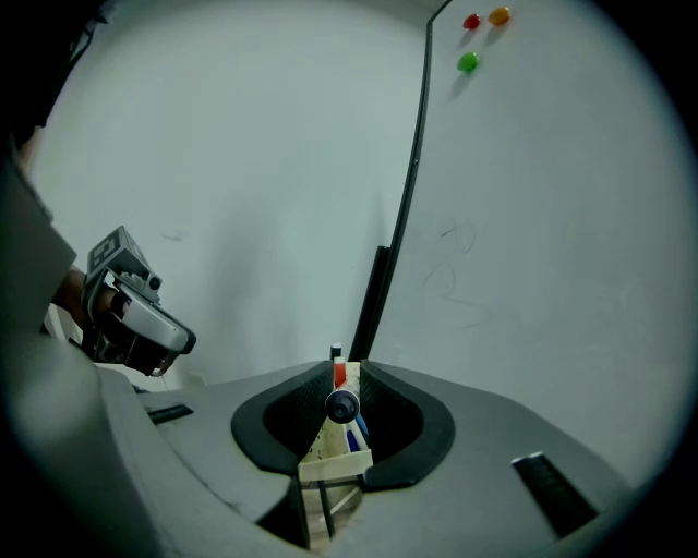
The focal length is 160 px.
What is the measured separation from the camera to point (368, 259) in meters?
0.628

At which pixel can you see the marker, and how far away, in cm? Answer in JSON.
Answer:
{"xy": [341, 405], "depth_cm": 8.4}

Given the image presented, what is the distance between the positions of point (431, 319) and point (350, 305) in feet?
1.763

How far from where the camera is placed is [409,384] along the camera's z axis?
0.213ft

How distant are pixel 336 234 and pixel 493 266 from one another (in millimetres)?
533

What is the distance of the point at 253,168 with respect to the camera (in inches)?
17.31

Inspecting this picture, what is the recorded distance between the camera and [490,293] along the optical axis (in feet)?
0.256

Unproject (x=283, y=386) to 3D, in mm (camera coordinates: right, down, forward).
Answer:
(-30, 48, 63)

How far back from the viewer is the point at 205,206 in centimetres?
42.0

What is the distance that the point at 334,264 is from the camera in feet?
1.951

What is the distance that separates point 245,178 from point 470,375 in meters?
0.676

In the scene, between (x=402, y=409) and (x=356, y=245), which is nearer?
(x=402, y=409)

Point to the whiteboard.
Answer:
[546, 217]

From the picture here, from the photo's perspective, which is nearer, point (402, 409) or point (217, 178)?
point (402, 409)

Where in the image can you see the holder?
(331,464)

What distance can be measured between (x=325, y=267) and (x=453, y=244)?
50.5 centimetres

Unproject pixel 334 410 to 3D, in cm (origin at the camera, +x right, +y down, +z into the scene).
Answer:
(-1.0, 8.0, 8.4)

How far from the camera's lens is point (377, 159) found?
54.4cm

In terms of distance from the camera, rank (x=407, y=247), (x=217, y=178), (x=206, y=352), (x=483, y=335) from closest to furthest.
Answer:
(x=483, y=335) < (x=407, y=247) < (x=217, y=178) < (x=206, y=352)

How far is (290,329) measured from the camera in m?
0.604
